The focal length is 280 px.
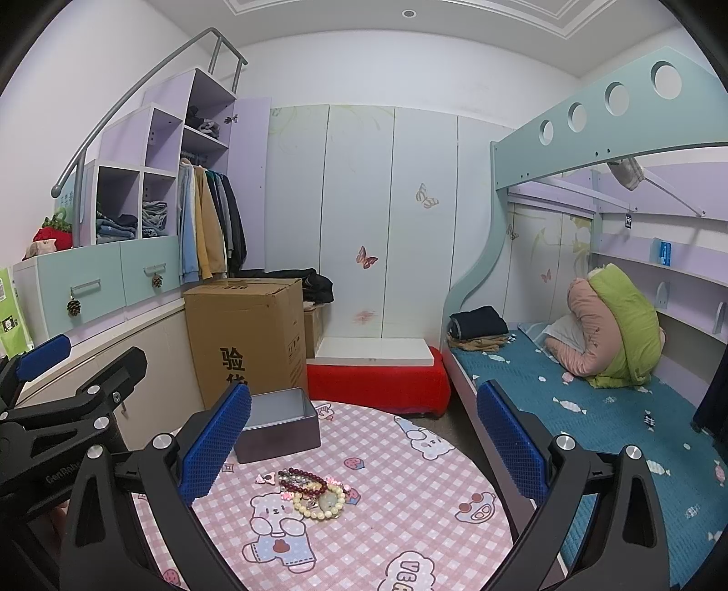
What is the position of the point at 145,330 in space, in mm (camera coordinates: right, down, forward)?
(-781, 93, 773)

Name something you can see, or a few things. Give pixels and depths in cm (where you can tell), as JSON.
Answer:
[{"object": "empty grey metal box", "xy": [279, 424]}, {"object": "bunk bed", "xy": [592, 400], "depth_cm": 88.9}, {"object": "pink checked cloth", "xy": [410, 500], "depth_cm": 31.3}]

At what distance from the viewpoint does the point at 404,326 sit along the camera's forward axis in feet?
5.745

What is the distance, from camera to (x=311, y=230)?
1610mm

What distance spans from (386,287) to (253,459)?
1403mm

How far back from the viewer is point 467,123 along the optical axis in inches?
55.95

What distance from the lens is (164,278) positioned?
3.205 feet

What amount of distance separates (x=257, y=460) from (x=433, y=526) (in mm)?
279

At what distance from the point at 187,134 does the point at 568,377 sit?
7.477 feet

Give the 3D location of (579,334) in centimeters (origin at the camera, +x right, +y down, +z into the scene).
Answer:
(113.7, 15.8, 117.4)

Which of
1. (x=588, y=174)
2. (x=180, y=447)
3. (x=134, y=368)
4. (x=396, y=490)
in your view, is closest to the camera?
(x=180, y=447)

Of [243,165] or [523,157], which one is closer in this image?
[523,157]

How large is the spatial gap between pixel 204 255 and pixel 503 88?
83.57 inches

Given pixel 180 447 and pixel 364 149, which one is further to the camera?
pixel 364 149

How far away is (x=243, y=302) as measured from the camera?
96.3 cm

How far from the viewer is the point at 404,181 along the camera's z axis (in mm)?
1534

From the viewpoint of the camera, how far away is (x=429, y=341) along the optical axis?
1770 mm

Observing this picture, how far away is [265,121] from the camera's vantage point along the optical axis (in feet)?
4.506
